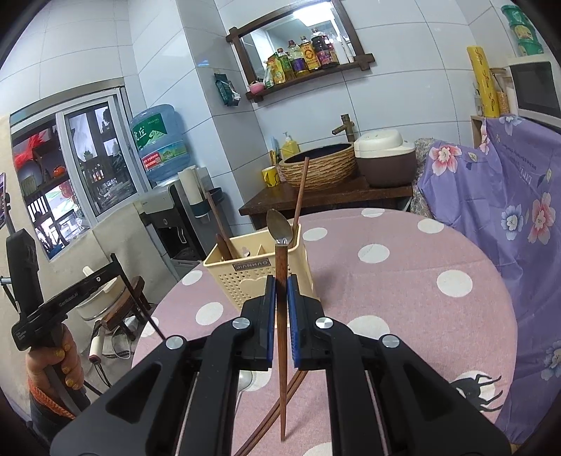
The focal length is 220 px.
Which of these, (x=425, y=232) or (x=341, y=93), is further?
(x=341, y=93)

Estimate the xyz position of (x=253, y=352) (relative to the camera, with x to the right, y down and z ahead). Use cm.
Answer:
(-1.0, 4.5, 6.8)

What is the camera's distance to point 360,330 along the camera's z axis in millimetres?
283

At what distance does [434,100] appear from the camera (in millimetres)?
773

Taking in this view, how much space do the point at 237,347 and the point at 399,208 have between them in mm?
847

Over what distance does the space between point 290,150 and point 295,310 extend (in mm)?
1213

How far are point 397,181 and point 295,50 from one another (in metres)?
0.88

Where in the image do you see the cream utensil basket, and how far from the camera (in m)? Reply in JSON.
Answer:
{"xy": [245, 277], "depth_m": 0.292}

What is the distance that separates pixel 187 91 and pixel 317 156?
31.22 inches

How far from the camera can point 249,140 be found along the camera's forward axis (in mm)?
1174

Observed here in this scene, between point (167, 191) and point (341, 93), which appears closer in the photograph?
point (167, 191)

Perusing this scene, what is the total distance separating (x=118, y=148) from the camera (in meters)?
0.95

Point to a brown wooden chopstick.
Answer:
[281, 316]

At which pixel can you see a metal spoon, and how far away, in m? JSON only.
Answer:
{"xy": [279, 226], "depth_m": 0.308}

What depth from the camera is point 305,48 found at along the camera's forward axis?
2.757ft

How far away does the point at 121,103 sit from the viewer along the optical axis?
0.87m

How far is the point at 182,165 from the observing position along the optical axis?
995 mm

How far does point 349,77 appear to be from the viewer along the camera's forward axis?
912 mm

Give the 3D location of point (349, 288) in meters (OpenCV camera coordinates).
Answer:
(0.125, 0.114, 0.371)

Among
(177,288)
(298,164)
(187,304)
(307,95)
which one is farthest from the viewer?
(307,95)
